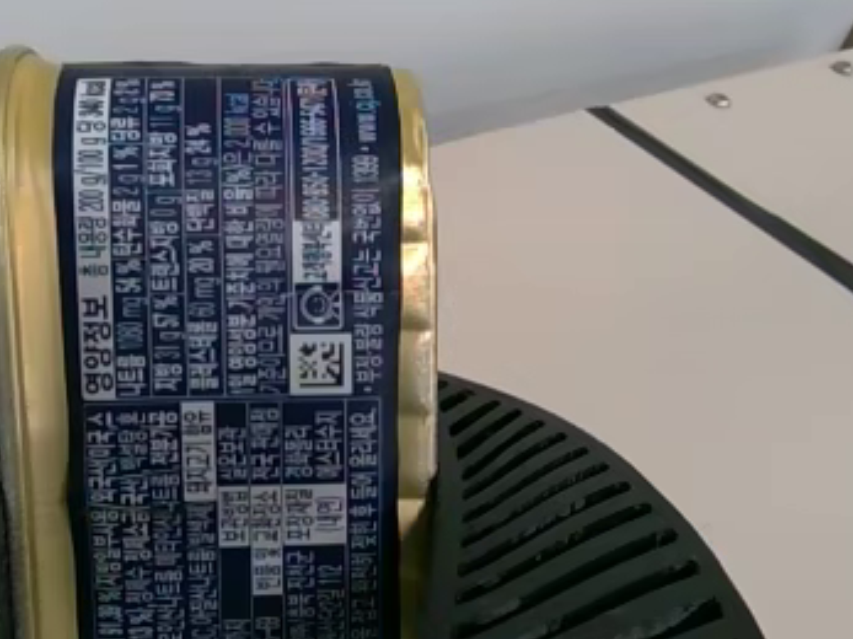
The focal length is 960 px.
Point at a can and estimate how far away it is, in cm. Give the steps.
Pixel: (215, 232)
Edge pixels: (0, 433), (432, 408)
Size in pixels = sqrt((432 - 0)^2 + (433 - 408)^2) = 433 px
True size ≈ 4.7 cm
Distance = focal length * true size / size in pixels = 960 * 4.7 / 433 = 10.4 cm
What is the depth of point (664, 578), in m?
0.09
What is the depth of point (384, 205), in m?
0.10
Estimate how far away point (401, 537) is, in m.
0.11
